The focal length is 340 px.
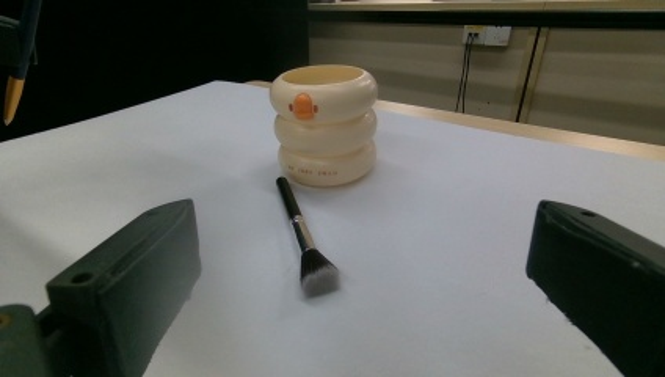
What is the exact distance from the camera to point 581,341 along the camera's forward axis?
18.4cm

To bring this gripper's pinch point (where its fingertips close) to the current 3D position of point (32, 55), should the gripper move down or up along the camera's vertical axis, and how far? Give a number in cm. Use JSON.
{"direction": "up", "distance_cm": 9.2}

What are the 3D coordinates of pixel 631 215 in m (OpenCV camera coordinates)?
(0.242, 0.023, 0.273)

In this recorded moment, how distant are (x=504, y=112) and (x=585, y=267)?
1.563 meters

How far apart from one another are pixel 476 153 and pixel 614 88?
1216mm

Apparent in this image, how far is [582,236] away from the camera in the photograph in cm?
6.7

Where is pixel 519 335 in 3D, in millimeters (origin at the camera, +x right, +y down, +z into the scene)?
(105, 83, 189)

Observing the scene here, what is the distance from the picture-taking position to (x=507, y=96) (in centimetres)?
140.2

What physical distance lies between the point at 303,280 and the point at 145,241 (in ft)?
0.529

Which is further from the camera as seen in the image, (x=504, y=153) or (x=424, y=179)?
(x=504, y=153)

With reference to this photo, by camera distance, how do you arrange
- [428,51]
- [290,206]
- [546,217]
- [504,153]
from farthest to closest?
[428,51]
[504,153]
[290,206]
[546,217]

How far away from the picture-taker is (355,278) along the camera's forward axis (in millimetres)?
233

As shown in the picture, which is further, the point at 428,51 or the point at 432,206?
the point at 428,51

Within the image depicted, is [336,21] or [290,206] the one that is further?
[336,21]

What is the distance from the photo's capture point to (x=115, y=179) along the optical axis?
37.4 cm

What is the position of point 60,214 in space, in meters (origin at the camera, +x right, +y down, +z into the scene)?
(-0.257, 0.026, 0.319)

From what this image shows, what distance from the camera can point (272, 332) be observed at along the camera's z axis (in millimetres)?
201

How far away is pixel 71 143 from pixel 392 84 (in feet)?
4.633

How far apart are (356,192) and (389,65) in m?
1.433

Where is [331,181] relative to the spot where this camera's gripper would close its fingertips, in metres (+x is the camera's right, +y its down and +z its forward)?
(-0.009, -0.012, 0.211)

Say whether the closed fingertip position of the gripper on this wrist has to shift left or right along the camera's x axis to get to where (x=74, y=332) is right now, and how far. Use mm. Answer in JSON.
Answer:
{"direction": "left", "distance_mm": 50}

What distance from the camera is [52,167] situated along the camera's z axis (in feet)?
1.343

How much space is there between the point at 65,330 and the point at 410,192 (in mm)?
292

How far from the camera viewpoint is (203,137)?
465mm

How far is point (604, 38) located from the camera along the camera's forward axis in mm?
1159

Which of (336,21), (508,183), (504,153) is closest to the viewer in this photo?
(508,183)

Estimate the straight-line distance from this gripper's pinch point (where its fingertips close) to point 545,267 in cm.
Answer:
5.4
